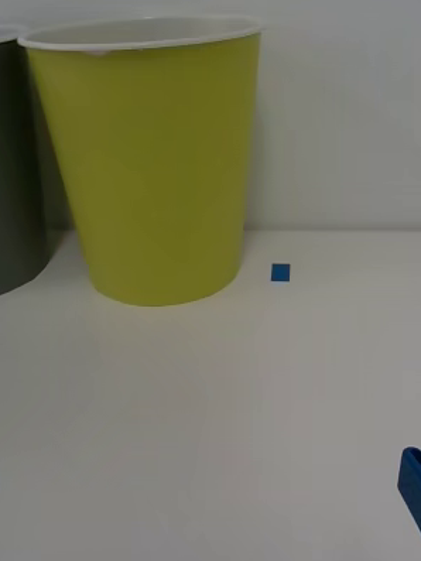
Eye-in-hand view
distance from camera to the spot at (x=99, y=85)? Round it. Tell me briefly. -> About 17 inches from the camera.
checking depth order, the spot at (x=198, y=91) or the spot at (x=191, y=252) nearer the camera? Tell me briefly. -> The spot at (x=198, y=91) is the nearer one.
Compared with the spot at (x=58, y=277), is the spot at (x=342, y=413) closer to the camera? -> yes
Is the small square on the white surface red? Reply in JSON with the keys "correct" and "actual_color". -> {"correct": false, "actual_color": "blue"}
Who is nearer to the camera, the light green bin located at (x=150, y=156) or the spot at (x=58, y=447)? Tell me briefly. -> The spot at (x=58, y=447) is the nearer one.
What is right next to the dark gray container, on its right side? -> A yellow-green bin
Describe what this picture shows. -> A yellow-green container with a white rim stands on a white surface against a pale wall, with part of a dark container to its left, a small blue square to its right, and a blue object at the lower right edge.
